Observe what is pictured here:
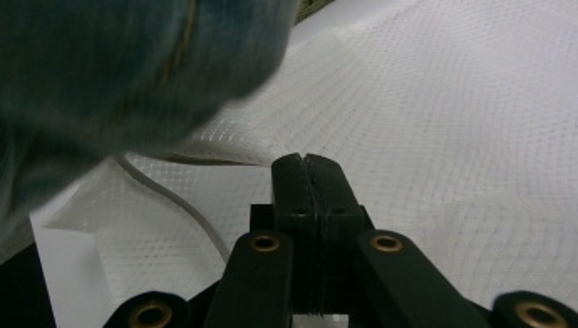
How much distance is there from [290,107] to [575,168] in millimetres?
203

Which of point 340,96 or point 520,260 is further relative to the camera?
point 340,96

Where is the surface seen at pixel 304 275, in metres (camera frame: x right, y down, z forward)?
(0.003, 0.024, 0.080)

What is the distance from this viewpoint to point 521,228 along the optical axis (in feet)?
0.746

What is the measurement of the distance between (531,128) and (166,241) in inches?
10.79

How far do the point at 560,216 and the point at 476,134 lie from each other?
7.2cm

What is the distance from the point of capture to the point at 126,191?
0.289m

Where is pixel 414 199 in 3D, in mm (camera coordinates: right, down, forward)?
(84, 24, 250)

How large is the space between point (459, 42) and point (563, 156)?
12.5 cm

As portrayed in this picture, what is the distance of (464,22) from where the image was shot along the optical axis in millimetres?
326

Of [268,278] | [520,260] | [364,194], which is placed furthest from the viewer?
[364,194]

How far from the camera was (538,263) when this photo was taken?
0.707 feet

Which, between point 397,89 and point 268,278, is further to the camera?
point 397,89

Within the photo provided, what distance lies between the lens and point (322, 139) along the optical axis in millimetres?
290

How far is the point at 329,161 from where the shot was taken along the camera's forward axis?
0.115 metres

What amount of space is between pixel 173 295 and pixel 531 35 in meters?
0.350

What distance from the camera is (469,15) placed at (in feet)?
1.079

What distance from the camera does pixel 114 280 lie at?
0.259 m

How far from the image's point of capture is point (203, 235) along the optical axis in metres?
0.264

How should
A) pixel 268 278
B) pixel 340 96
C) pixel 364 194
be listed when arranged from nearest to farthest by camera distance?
pixel 268 278 < pixel 364 194 < pixel 340 96

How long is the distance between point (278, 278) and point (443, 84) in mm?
278

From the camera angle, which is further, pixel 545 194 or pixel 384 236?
pixel 545 194

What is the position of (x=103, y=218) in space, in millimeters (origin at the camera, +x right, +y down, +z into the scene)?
(-152, 44, 289)
